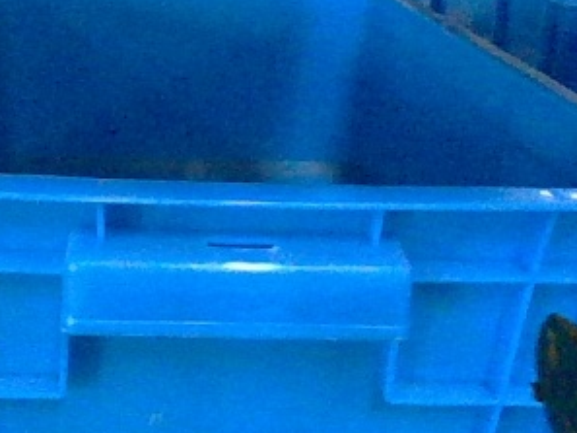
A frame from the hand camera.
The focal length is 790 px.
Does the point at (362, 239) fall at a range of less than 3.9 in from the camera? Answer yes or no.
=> no
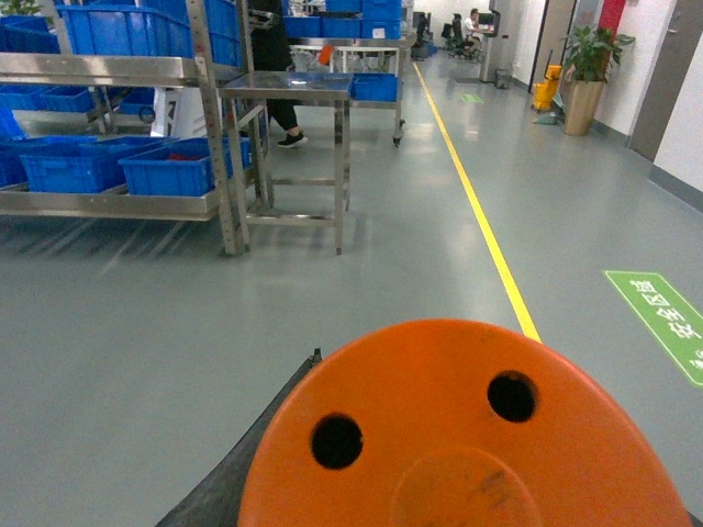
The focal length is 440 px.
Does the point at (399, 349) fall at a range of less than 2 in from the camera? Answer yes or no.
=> no
